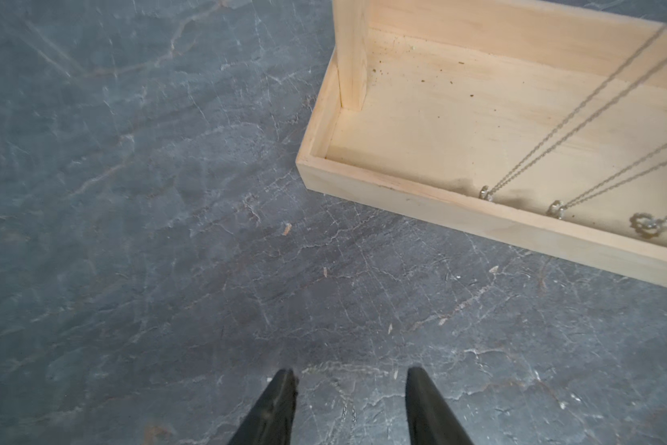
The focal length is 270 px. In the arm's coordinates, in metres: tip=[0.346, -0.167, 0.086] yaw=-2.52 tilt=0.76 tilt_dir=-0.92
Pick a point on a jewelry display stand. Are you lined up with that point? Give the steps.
Jewelry display stand: at (394, 184)
Where the gripper would land if lowered straight down: (347, 358)
Error right in the image ≈ 0.028 m
Error up in the image ≈ 0.092 m
Image right, in the arm's axes = (cos(yaw), sin(yaw)) = (cos(-2.52), sin(-2.52)) = (-0.813, -0.582)
Image up, in the arm's axes = (-sin(yaw), cos(yaw)) = (0.582, -0.813)
Move = error right × image right + error up × image up = 0.028 × (-0.813, -0.582) + 0.092 × (0.582, -0.813) = (0.031, -0.091) m
Goal = tip + move = (0.346, -0.167) + (0.031, -0.091) = (0.377, -0.258) m
Distance to move = √(0.031² + (-0.091)²) = 0.096 m
Lined up (within 0.02 m)? 0.096 ≥ 0.02, so no
